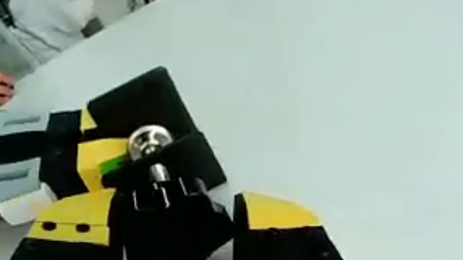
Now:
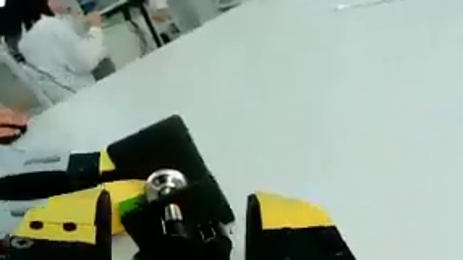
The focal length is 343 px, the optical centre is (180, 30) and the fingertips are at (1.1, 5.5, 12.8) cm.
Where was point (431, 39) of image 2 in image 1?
out of view
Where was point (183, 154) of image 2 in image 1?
[168, 108]
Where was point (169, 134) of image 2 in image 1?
[152, 88]
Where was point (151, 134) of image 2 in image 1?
[133, 89]
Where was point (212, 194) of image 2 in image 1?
[199, 150]
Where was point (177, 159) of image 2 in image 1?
[161, 113]
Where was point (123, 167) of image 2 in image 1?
[105, 124]
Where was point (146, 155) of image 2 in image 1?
[128, 111]
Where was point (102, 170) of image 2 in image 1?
[84, 129]
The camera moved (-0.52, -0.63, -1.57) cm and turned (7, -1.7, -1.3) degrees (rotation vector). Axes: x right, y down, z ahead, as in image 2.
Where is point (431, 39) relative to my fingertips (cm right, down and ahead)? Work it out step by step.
Same point in image 1: out of view, so can't triangulate
Estimated depth ≈ 23.2 cm
Right of the camera ≈ 21.1 cm
Down from the camera ≈ 0.8 cm
From the fingertips = (right, down, depth) - fingertips = (21.1, 0.8, 23.2) - (1.1, 5.5, 12.8) = (20.0, -4.7, 10.4) cm
Would closing now pinch that exact spot? no
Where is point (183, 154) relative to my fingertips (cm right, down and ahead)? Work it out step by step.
Same point in image 1: (168, 108)
Lens distortion: small
Corrected for the turn = (168, 108) rotated by (-7, 1.7, 1.3) degrees = (176, 153)
Shift in x = 176 - 183 = -7 px, too small to triangulate
Estimated depth ≈ 19.3 cm
Right of the camera ≈ 0.2 cm
Down from the camera ≈ 7.3 cm
From the fingertips = (right, down, depth) - fingertips = (0.2, 7.3, 19.3) - (1.1, 5.5, 12.8) = (-0.9, 1.8, 6.5) cm
Would closing now pinch that exact spot? no
